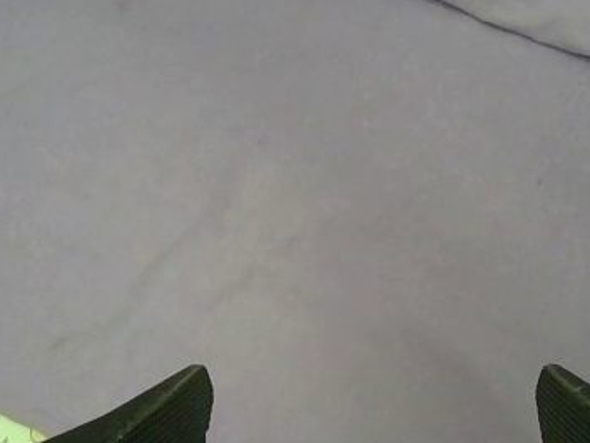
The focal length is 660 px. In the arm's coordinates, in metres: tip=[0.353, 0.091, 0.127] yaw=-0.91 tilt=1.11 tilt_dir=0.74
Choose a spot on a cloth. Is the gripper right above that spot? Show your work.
Cloth: pixel (161, 137)
Going straight down, the gripper lands at: (416, 410)
Error right in the image ≈ -0.115 m
Error up in the image ≈ 0.122 m
Image right, in the arm's axes = (cos(yaw), sin(yaw)) = (cos(-0.91), sin(-0.91)) = (0.614, -0.790)
Image up, in the arm's axes = (-sin(yaw), cos(yaw)) = (0.790, 0.614)
Move = error right · image right + error up · image up = -0.115 · (0.614, -0.790) + 0.122 · (0.790, 0.614) = (0.026, 0.166) m
Target = tip + move = (0.353, 0.091) + (0.026, 0.166) = (0.379, 0.257) m
Distance to move = √(0.026² + 0.166²) = 0.168 m
Lined up (within 0.02 m)? 0.168 ≥ 0.02, so no
